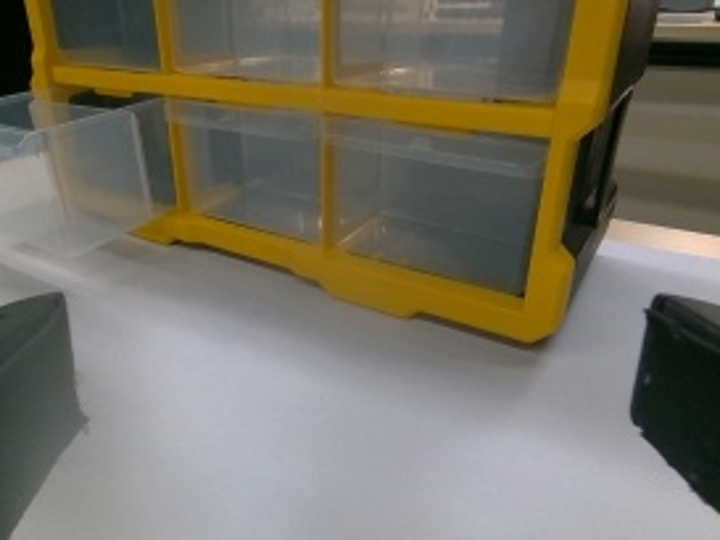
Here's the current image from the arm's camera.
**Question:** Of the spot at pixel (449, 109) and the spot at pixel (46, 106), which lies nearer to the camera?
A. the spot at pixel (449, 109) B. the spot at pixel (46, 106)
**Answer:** A

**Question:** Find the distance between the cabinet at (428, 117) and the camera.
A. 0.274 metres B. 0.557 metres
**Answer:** A

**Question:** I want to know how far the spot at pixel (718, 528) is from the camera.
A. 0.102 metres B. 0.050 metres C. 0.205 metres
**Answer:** C

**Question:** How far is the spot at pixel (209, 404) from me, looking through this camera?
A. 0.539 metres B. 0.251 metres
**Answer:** B

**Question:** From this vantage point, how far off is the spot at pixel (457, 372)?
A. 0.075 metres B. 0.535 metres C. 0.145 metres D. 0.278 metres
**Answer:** D

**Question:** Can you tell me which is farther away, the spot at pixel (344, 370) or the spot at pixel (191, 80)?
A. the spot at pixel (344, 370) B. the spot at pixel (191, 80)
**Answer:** B

